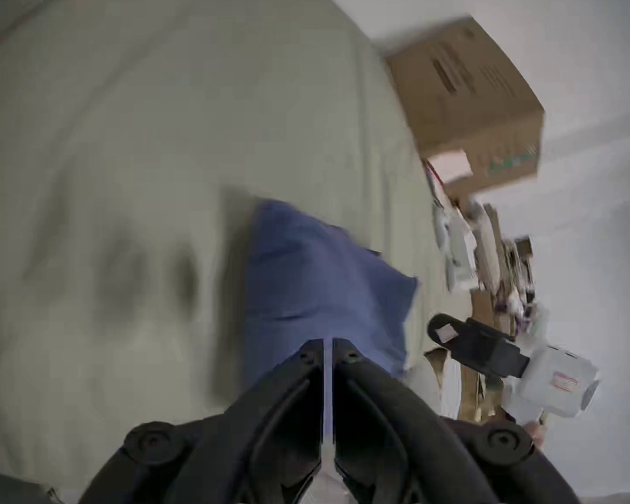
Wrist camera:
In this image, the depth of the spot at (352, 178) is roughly 34.1 cm.
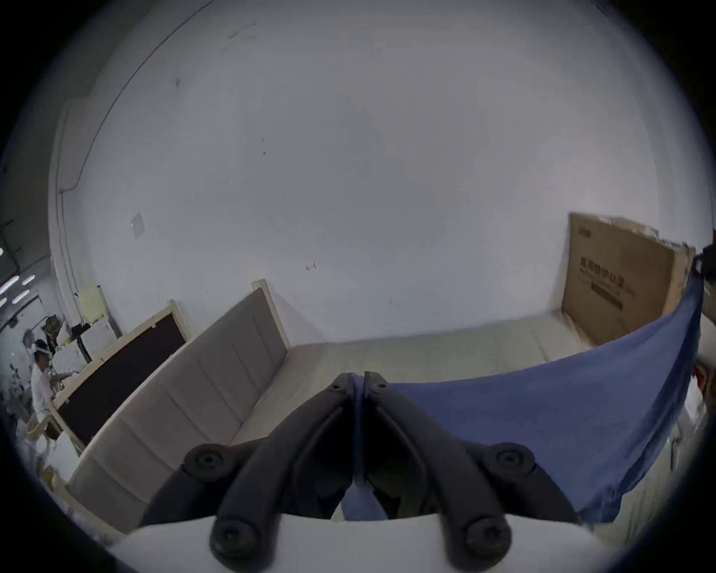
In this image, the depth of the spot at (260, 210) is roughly 84.2 cm.
